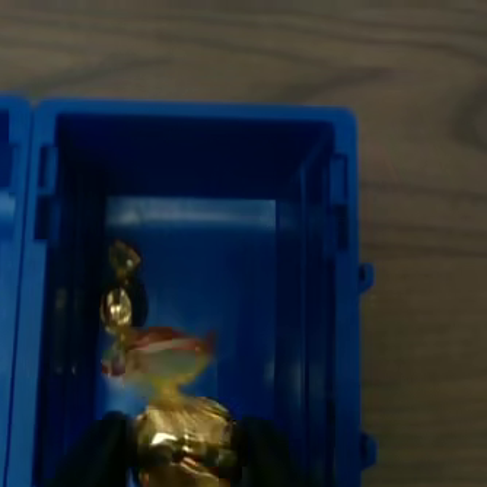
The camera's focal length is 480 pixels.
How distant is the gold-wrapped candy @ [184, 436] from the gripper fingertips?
15 millimeters
